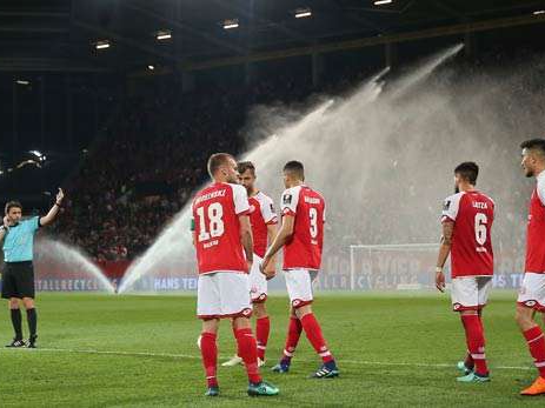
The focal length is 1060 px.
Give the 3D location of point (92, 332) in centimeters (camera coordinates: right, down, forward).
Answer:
(-314, 224, 1865)

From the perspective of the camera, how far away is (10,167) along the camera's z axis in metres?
61.7

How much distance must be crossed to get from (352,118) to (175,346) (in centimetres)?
3536

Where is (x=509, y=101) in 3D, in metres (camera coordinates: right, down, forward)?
(10.03, -4.34, 44.88)

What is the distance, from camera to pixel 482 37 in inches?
1969

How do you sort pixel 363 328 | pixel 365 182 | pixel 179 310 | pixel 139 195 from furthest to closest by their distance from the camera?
pixel 139 195 → pixel 365 182 → pixel 179 310 → pixel 363 328

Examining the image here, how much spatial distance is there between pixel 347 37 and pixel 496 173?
604 inches

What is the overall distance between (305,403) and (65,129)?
55338 millimetres

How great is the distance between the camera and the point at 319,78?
5483cm

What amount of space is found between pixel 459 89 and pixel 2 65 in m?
26.5

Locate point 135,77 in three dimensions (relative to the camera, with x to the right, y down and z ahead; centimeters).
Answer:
(-809, -754, 6336)

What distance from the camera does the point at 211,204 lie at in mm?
9557

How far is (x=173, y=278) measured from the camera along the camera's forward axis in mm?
44810

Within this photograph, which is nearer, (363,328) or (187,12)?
(363,328)

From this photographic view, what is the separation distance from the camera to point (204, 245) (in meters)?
9.61

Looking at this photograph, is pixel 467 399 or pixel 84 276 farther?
pixel 84 276

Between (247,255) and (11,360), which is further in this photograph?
(11,360)

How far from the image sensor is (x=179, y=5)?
4903 centimetres

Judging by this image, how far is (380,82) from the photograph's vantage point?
5079 centimetres

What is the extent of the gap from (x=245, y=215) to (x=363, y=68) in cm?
4456

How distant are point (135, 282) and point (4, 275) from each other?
30326 millimetres

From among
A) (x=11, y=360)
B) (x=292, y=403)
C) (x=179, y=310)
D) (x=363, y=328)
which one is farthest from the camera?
(x=179, y=310)

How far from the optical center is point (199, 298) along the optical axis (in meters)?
9.61
